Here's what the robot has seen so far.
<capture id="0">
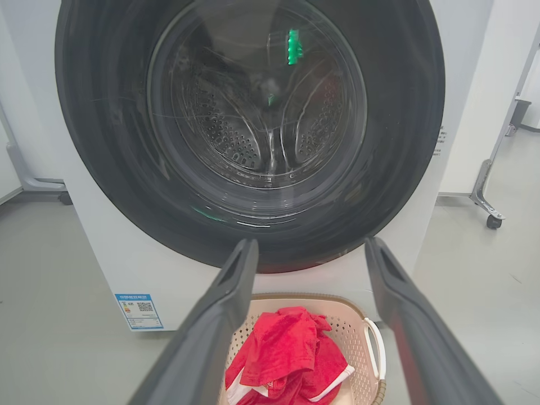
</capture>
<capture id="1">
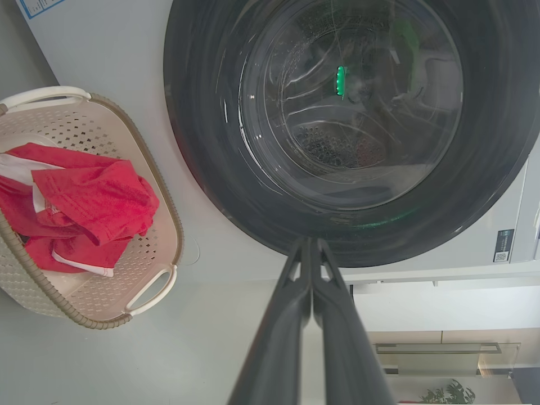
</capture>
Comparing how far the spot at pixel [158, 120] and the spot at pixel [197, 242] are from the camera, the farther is the spot at pixel [197, 242].
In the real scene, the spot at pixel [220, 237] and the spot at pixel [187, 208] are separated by 8 cm, point to point.
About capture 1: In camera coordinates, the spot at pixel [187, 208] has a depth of 50 cm.
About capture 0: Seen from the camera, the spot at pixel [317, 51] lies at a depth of 36 cm.
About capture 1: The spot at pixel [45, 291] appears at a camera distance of 29 cm.
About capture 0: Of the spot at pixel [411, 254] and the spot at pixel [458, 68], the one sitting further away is the spot at pixel [411, 254].
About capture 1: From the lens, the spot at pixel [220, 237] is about 52 cm away.
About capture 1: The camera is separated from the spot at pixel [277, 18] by 36 cm.
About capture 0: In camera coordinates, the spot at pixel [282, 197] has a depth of 45 cm.
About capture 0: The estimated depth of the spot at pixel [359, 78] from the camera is 34 cm.
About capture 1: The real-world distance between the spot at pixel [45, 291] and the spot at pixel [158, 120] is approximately 26 cm.
